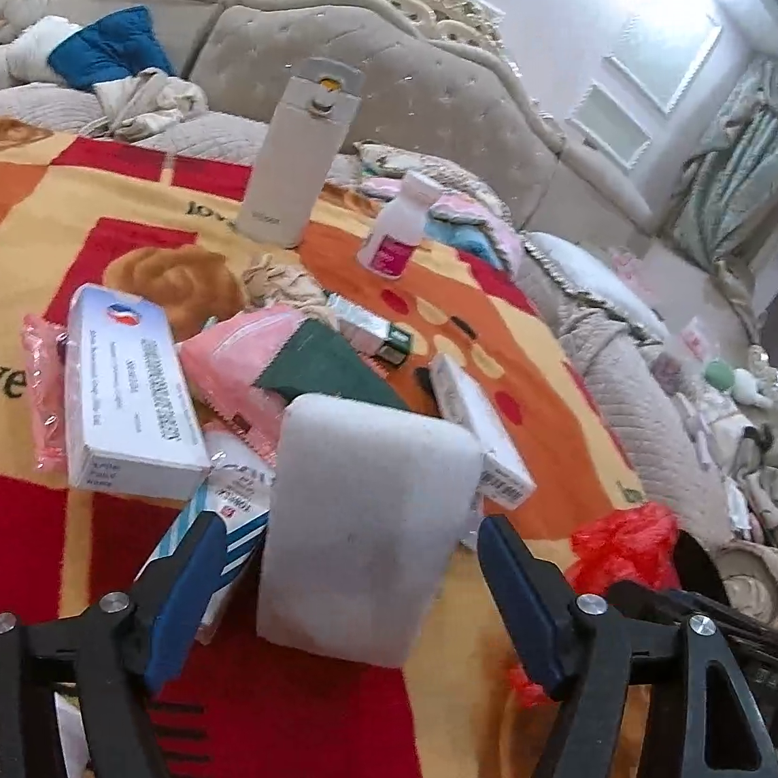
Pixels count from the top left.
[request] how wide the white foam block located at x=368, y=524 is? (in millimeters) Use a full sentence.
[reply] The real width of the white foam block located at x=368, y=524 is roughly 56 millimeters.
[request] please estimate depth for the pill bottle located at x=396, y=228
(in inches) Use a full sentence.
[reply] Along the camera's viewing axis, the pill bottle located at x=396, y=228 is 14.2 inches out.
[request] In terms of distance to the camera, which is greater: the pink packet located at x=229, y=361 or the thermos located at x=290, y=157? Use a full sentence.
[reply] Comparing the pink packet located at x=229, y=361 with the thermos located at x=290, y=157, the object at greater depth is the thermos.
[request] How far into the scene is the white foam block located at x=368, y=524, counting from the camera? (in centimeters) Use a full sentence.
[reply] Along the camera's viewing axis, the white foam block located at x=368, y=524 is 11.8 centimeters out.
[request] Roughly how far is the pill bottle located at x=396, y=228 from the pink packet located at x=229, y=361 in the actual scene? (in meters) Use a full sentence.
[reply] The Euclidean distance from the pill bottle located at x=396, y=228 to the pink packet located at x=229, y=361 measures 0.263 meters.
